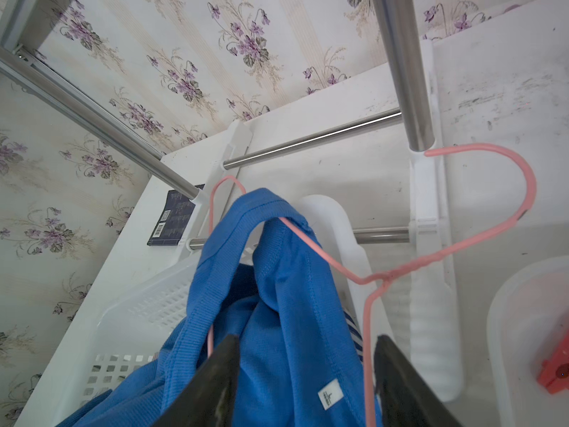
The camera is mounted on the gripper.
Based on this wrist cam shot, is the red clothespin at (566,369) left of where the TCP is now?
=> no
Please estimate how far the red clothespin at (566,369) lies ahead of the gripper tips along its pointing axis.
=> about 3.4 centimeters
